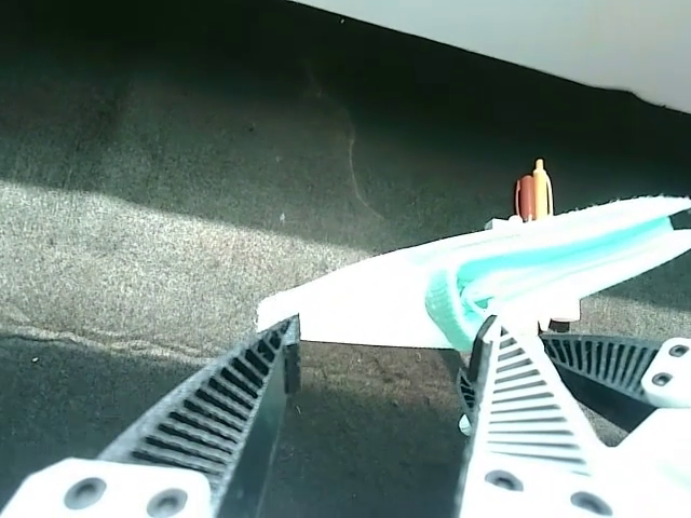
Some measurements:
Query: From this vantage point, how far off is the spot at pixel (634, 193), in centimetres? Return JSON.
Result: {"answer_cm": 39.8}
Query: How much distance lies between the spot at pixel (634, 193) and the spot at pixel (55, 367), point to point, in centimetres? Return JSON.
Result: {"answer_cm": 43.3}
Query: What is the depth value of the spot at pixel (543, 401), in centimetres? Return JSON.
Result: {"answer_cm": 9.4}
Query: Which is closer: the spot at pixel (55, 367), the spot at pixel (342, 163)? Return JSON.
Result: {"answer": "spot at pixel (55, 367)"}
Query: I'd like the distance from the camera to the spot at pixel (212, 416). I need it in centimetres. Return JSON.
Result: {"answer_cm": 9.4}
Query: How far does the spot at pixel (37, 77) lie from the point of view of this shot, in centimetres? Return JSON.
Result: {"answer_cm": 32.6}
Query: Find the distance between the spot at pixel (110, 413) and the camera. I need it in centimetres. Return JSON.
Result: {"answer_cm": 28.4}
